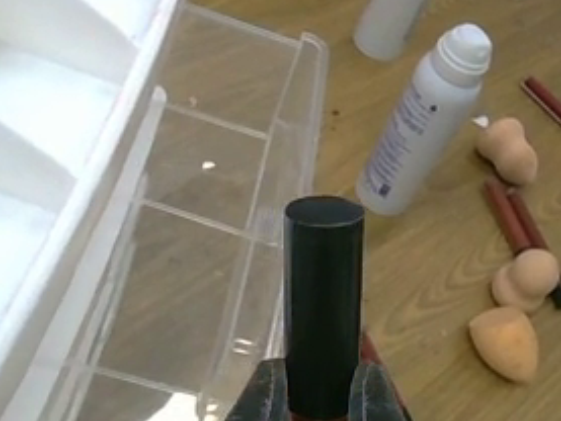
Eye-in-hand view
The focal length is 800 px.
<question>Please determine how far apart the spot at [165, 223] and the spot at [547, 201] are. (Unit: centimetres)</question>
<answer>Looks like 31.2 centimetres.</answer>
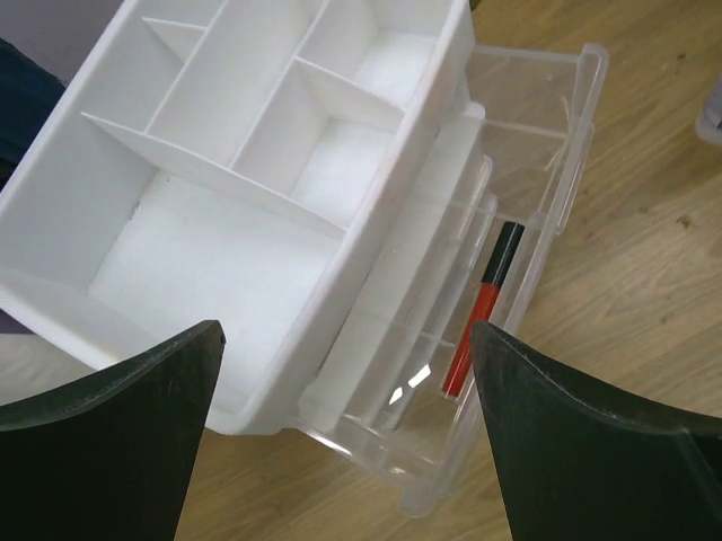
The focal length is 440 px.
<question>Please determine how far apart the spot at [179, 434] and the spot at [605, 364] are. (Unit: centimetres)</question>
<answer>Looks like 32.8 centimetres.</answer>
